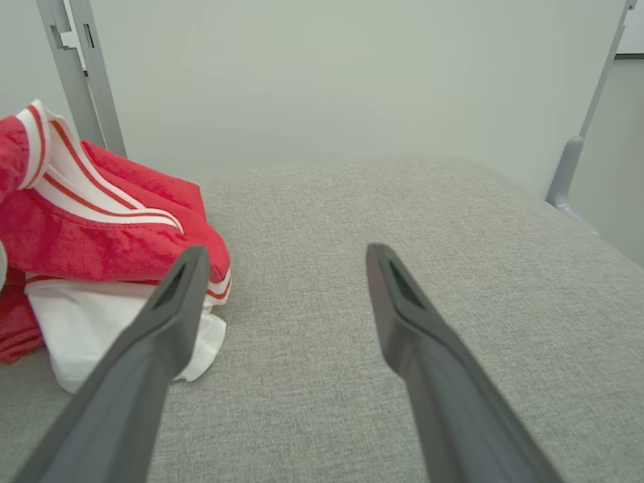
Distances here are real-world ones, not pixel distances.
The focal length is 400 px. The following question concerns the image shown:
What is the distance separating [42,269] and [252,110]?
0.57m

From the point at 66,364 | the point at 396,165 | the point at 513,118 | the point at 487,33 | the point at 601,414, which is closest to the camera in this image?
the point at 66,364

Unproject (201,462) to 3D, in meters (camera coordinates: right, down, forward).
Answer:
(-0.057, 0.104, 0.186)

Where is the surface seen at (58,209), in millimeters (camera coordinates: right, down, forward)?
(-145, -17, 204)

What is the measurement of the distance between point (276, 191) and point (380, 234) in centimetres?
12.0

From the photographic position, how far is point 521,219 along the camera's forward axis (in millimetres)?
385

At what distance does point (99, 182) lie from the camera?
0.755ft

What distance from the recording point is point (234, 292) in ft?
0.90

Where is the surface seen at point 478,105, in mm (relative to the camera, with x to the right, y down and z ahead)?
(307, -270, 817)

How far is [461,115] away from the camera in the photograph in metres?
0.82

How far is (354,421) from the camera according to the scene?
8.22 inches

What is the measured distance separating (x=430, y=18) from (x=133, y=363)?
783mm

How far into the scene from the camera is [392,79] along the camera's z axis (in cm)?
74.4

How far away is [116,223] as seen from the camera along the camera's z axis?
221 mm

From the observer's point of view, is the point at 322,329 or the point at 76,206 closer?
the point at 76,206

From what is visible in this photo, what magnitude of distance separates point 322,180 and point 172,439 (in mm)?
303

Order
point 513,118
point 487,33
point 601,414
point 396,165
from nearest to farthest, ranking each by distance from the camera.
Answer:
point 601,414
point 396,165
point 487,33
point 513,118

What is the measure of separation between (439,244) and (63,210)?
0.893 ft

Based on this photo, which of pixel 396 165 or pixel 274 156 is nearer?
pixel 396 165

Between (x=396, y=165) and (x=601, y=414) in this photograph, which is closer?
(x=601, y=414)

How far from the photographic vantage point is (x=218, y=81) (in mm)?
669

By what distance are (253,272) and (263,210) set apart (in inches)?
3.61

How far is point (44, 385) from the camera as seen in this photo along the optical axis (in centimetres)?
20.5
